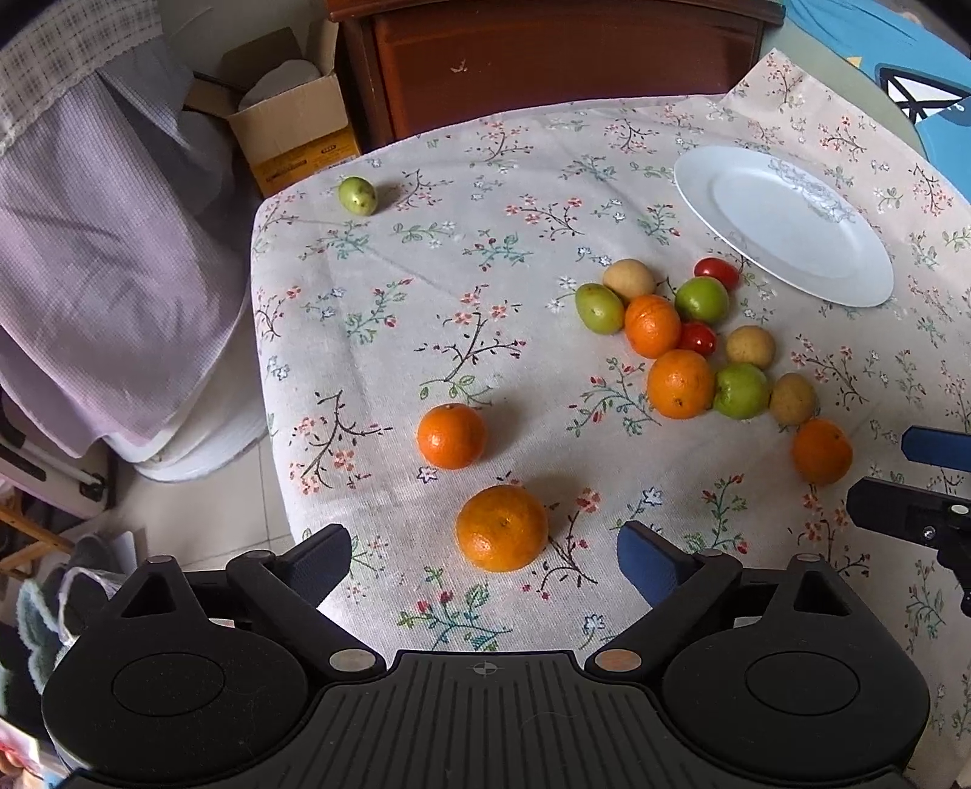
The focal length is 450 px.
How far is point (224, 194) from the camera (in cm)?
40.5
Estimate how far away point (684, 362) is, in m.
0.188
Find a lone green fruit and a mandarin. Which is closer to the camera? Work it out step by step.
Lone green fruit: at (357, 194), depth ≈ 28.8 cm
Mandarin: at (502, 527), depth ≈ 15.9 cm
Depths: 15.9 < 28.8
Closer to the camera: mandarin
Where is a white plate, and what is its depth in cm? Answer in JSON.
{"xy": [850, 284], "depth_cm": 23.7}
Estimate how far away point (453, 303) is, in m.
0.253
